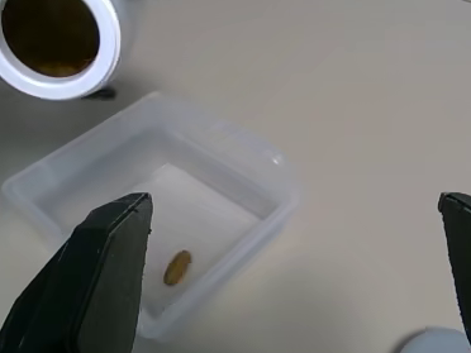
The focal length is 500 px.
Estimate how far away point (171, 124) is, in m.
0.30
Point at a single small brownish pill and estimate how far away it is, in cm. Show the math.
Pixel: (179, 265)
Opposite edges: (169, 285), (186, 250)
Size in the image = √((186 − 169)² + (285 − 250)²) = 39 px
Actual size ≈ 1.9 cm
Distance from the camera = focal length × actual size / size in the image = 500 × 1.9 / 39 = 24.4 cm
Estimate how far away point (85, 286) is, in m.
0.09
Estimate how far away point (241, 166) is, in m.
0.27
